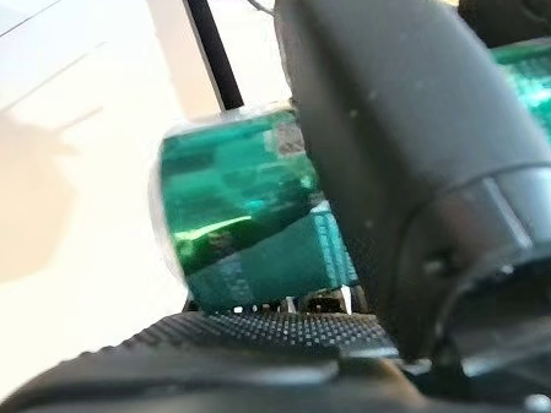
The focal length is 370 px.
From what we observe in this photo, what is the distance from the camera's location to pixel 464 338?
5.5 centimetres

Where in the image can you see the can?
(237, 219)

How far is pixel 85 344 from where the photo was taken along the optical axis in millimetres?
364

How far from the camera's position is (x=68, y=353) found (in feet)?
1.21

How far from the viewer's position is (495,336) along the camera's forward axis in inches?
2.15

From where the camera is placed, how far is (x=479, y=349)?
0.178 ft

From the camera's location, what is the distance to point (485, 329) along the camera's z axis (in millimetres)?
55

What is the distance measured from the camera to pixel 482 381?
5.3cm

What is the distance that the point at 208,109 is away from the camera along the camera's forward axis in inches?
13.82
